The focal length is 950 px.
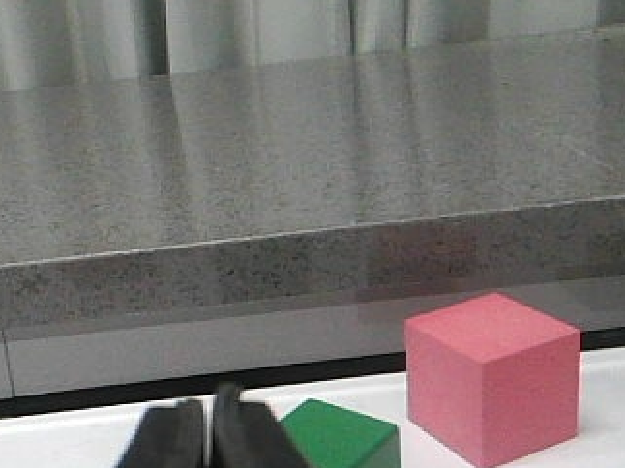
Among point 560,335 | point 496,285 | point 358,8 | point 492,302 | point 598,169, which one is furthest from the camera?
point 358,8

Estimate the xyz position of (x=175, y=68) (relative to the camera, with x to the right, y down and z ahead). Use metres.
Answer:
(-0.165, -0.199, 1.131)

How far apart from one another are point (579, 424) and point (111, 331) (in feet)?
0.853

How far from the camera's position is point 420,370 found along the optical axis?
501 mm

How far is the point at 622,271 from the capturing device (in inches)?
22.45

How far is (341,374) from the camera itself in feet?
1.894

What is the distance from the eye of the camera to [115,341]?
549 millimetres

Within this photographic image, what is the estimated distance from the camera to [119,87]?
3.477ft

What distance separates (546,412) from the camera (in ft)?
1.587

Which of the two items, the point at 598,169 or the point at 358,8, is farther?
the point at 358,8

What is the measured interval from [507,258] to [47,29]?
2.445ft

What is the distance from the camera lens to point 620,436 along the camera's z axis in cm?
50.1

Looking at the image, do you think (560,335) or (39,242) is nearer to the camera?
(560,335)

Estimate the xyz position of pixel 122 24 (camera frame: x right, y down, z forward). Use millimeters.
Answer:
(-224, -248, 1108)

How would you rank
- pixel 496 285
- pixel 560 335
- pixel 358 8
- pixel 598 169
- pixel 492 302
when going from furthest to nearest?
pixel 358 8, pixel 598 169, pixel 496 285, pixel 492 302, pixel 560 335

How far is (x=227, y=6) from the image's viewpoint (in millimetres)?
1149

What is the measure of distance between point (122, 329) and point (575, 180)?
28.4 centimetres

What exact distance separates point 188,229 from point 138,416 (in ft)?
0.371

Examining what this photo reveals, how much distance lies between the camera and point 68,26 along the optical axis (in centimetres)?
112.6

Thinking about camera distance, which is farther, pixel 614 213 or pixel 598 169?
pixel 598 169

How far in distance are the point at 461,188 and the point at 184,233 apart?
0.564ft

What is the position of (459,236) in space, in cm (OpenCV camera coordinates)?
(8.2, 0.2, 54.8)

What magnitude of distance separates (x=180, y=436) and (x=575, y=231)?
0.475 m
